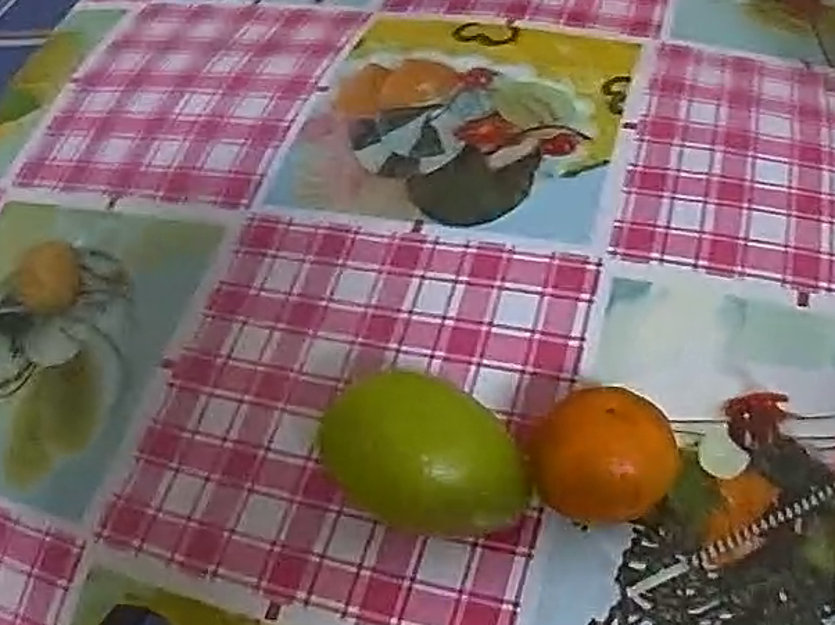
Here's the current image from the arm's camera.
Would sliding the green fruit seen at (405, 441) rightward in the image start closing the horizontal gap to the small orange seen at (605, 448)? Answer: Yes.
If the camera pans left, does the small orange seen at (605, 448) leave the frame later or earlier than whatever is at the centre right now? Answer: Earlier.
